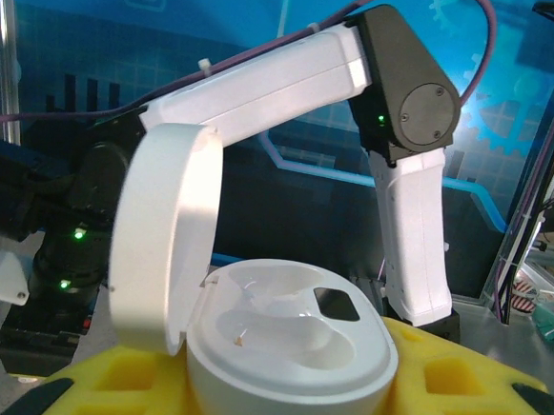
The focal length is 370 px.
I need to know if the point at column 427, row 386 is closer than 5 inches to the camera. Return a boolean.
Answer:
true
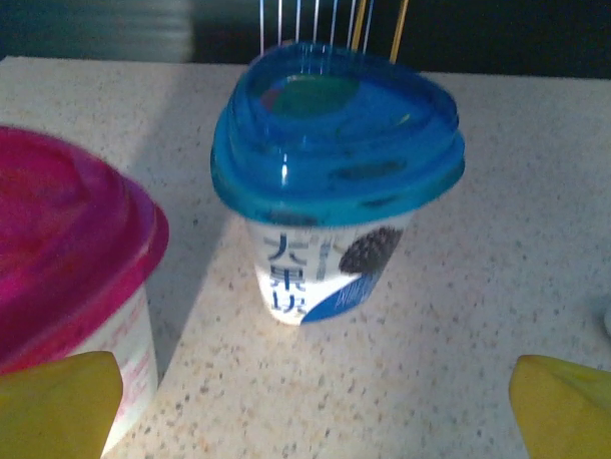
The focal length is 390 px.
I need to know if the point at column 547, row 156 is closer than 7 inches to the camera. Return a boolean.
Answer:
false
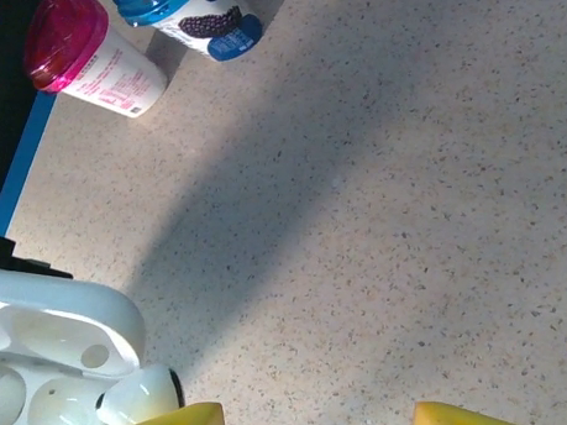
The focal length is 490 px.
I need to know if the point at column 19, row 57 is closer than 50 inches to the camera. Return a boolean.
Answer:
true
